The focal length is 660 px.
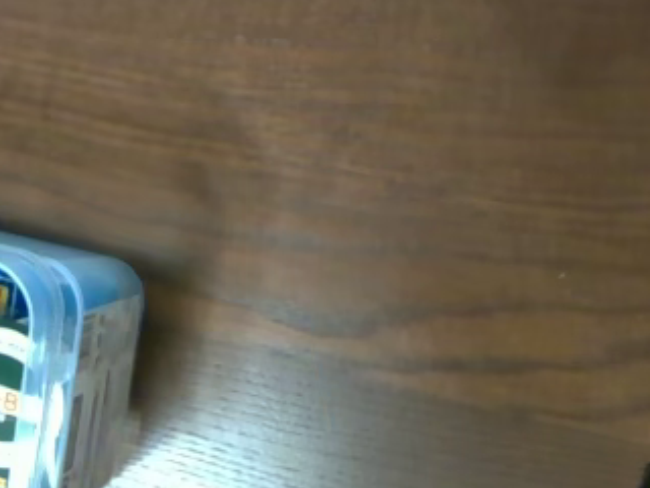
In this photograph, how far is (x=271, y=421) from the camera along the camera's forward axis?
0.979 feet

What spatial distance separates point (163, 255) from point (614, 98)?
0.205 meters

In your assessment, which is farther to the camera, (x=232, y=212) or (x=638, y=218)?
(x=232, y=212)

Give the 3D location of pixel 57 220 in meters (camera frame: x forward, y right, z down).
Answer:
(0.314, -0.129, -0.011)

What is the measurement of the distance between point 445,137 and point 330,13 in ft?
0.242

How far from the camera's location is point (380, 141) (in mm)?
287

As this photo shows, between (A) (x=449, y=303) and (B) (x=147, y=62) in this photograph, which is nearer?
(A) (x=449, y=303)

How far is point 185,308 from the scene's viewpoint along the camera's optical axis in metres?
0.304

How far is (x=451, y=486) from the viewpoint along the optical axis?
0.935 feet

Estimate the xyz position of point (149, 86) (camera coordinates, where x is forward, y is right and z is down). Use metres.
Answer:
(0.305, -0.081, -0.072)

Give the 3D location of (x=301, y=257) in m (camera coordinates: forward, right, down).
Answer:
(0.294, -0.011, 0.006)

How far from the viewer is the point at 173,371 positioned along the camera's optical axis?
0.306 metres

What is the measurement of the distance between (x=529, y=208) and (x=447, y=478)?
0.399 ft

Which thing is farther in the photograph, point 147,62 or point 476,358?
point 147,62

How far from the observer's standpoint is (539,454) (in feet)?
0.914

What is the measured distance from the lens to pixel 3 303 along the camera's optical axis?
10.62 inches

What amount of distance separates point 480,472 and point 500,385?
39mm

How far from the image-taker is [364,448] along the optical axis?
0.291m

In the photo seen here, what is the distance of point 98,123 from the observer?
31.0 centimetres

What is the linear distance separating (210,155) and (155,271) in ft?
0.196
